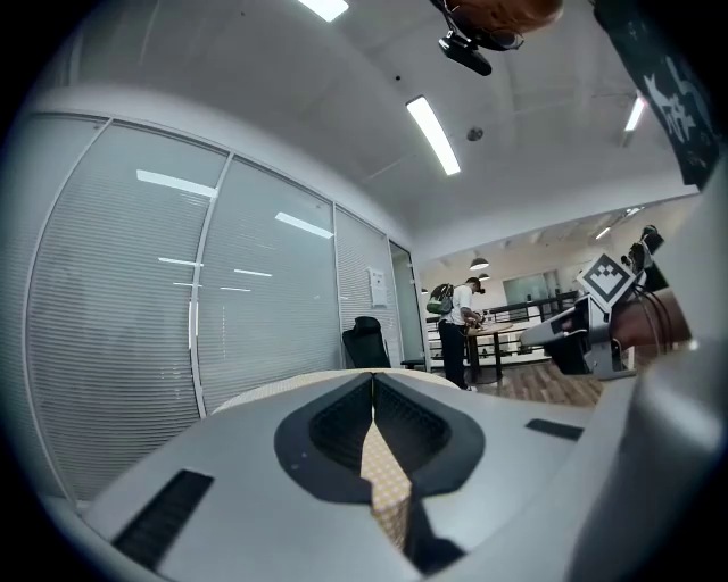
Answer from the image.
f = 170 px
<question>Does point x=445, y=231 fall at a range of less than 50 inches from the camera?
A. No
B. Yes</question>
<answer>A</answer>
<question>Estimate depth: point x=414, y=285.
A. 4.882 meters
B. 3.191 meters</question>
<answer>B</answer>
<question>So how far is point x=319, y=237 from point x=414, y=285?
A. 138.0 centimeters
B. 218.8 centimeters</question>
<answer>B</answer>
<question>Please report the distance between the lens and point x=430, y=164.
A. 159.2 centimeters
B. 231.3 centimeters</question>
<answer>B</answer>
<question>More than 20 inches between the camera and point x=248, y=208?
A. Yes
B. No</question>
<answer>A</answer>
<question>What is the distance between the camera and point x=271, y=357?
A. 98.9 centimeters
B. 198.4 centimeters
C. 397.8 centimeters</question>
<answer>A</answer>
